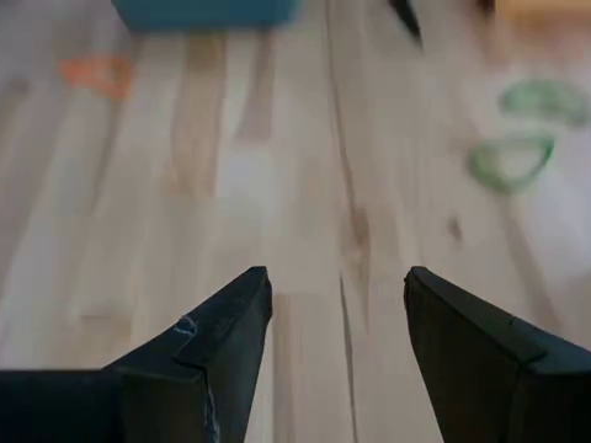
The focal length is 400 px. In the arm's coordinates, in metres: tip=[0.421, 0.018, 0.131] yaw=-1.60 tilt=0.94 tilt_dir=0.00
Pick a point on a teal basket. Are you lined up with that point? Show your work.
Teal basket: pixel (153, 22)
Where the gripper would land if it went straight down: (335, 386)
Gap right in the image ~ -0.166 m
Gap up in the image ~ 0.325 m
Image right, in the arm's axes = (cos(yaw), sin(yaw)) = (cos(-1.60), sin(-1.60)) = (-0.029, -1.000)
Image up, in the arm's axes = (-sin(yaw), cos(yaw)) = (1.000, -0.029)
Move = gap right * image right + gap up * image up = -0.166 * (-0.029, -1.000) + 0.325 * (1.000, -0.029) = (0.330, 0.157) m
Goal = tip + move = (0.421, 0.018) + (0.330, 0.157) = (0.751, 0.175) m
Length of the move = sqrt(0.330**2 + 0.157**2) = 0.365 m
Lined up (within 0.02 m)? 0.365 >= 0.02, so no
